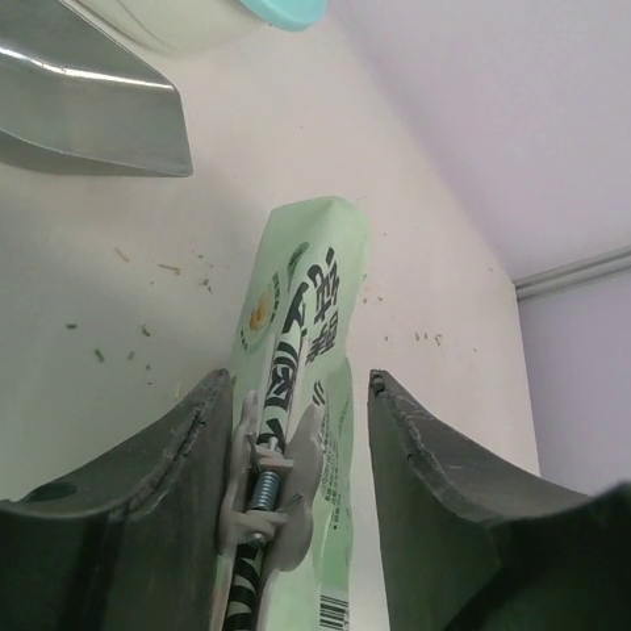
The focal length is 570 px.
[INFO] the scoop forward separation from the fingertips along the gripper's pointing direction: 15.3 centimeters.
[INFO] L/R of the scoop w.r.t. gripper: Left.
